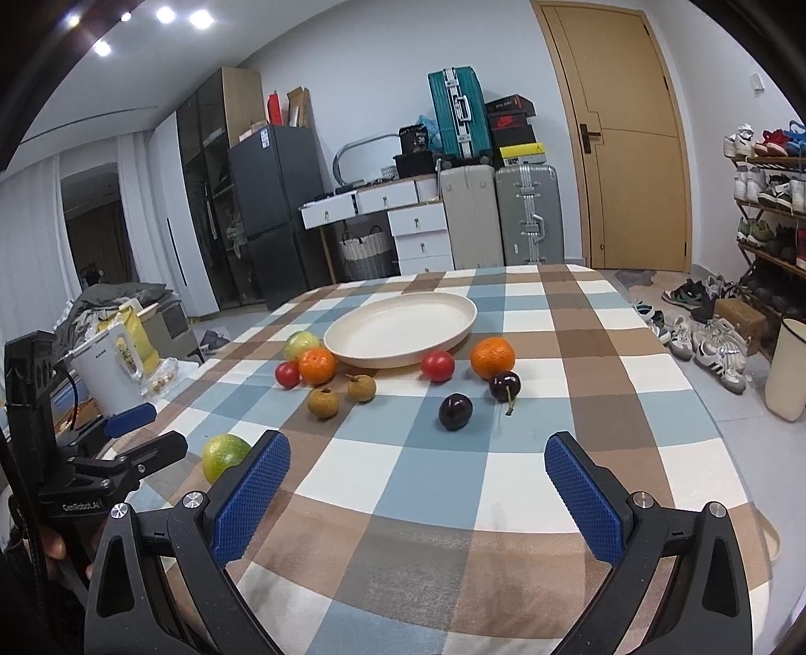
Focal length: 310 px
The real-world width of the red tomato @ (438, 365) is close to 3.2 cm.
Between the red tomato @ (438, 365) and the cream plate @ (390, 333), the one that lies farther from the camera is the cream plate.
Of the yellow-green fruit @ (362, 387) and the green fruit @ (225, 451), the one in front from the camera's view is the green fruit.
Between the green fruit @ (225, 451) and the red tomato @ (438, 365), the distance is 19.8 cm.
